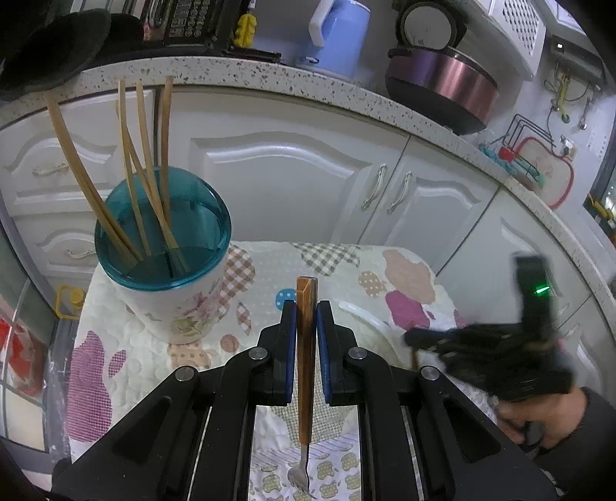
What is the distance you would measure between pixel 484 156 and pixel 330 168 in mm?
406

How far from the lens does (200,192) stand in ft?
0.672

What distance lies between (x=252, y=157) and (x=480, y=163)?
52.9cm

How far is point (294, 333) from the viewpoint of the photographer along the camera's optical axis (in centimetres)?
9.5

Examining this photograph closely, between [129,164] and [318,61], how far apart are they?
49.4 centimetres

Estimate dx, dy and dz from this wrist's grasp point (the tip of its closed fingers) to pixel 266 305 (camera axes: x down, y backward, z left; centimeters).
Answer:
(3.0, -15.3, 4.5)

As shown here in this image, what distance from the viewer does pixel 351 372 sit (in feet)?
0.242

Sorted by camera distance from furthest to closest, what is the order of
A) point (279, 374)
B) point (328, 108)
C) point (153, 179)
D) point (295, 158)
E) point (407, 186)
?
point (407, 186) → point (295, 158) → point (328, 108) → point (153, 179) → point (279, 374)

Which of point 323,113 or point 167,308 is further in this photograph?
point 323,113

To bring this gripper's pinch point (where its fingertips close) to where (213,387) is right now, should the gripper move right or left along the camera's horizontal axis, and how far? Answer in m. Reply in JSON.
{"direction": "left", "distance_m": 0.030}

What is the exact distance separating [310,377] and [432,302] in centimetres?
34.1

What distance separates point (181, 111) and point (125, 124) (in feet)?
0.512

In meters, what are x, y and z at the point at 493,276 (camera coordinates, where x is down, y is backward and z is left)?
(0.081, -0.586, -0.615)

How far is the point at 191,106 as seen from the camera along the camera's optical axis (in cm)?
26.8

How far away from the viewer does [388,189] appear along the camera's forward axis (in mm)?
469

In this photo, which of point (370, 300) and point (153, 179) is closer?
point (153, 179)

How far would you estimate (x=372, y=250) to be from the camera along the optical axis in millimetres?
420

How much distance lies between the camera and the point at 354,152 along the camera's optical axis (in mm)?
391

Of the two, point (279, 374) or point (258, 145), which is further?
point (258, 145)

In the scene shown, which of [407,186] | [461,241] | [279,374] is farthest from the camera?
[461,241]

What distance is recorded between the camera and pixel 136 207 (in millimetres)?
176

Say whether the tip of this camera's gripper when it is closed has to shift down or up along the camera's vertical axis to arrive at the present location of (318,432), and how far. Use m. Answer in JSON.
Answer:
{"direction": "down", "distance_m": 0.143}

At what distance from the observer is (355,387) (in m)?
0.068

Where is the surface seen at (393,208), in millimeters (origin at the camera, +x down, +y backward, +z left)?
(-98, -507, -204)

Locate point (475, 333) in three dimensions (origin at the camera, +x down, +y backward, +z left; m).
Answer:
(0.080, -0.179, -0.170)

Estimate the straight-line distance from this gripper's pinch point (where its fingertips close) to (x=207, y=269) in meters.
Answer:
0.077

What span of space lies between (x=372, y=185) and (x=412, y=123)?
0.153 meters
